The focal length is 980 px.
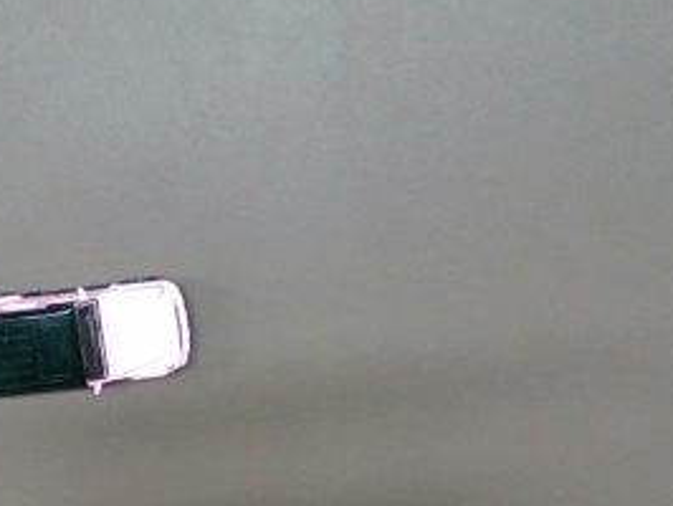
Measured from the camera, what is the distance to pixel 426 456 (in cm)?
54.5

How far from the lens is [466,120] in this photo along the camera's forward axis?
0.53 m

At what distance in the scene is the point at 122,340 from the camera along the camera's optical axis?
1.647 ft

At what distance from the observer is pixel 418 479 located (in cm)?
54.6

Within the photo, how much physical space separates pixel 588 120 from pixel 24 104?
0.967 ft

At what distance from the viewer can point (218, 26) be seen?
51.8cm

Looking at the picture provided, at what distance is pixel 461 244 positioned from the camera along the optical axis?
21.10 inches

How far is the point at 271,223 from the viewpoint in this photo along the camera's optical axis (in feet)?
1.74

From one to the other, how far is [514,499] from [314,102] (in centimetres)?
24.5

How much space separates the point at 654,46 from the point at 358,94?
15.3 cm

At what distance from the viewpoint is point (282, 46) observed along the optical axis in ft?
1.71

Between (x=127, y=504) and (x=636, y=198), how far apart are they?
324 mm

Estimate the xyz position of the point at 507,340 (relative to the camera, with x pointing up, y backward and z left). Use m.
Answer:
(-0.049, -0.542, -0.092)

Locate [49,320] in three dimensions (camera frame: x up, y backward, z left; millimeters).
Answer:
(-33, -480, 143)

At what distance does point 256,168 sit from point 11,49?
141mm

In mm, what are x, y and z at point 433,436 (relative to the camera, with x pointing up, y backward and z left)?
(-103, -545, -54)

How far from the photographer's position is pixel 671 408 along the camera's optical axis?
55.1 cm

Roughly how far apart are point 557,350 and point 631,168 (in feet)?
0.34
